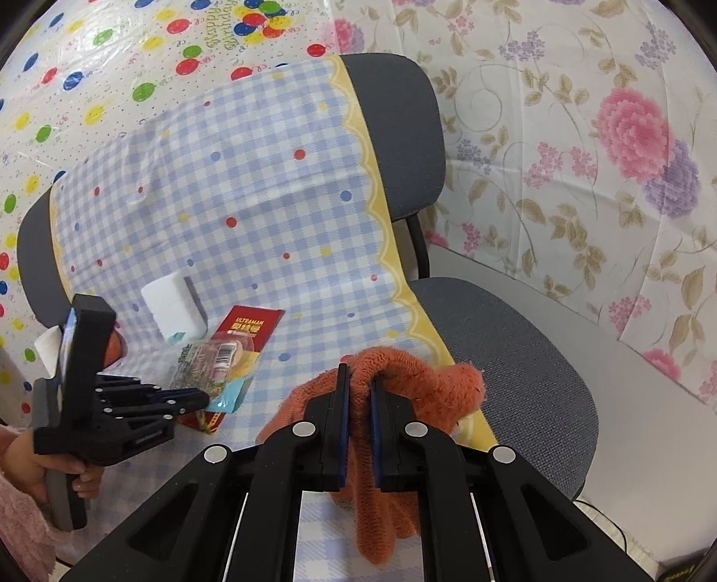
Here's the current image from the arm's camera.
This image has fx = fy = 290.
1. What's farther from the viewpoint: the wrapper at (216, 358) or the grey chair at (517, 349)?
the wrapper
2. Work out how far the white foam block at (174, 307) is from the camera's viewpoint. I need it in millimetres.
around 339 millimetres
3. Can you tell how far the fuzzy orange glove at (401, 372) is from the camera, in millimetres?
around 115 millimetres
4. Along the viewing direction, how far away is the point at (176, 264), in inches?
around 14 inches
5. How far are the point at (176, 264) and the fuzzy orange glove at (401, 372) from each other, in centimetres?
around 38 centimetres
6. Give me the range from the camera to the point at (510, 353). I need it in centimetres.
around 24 centimetres
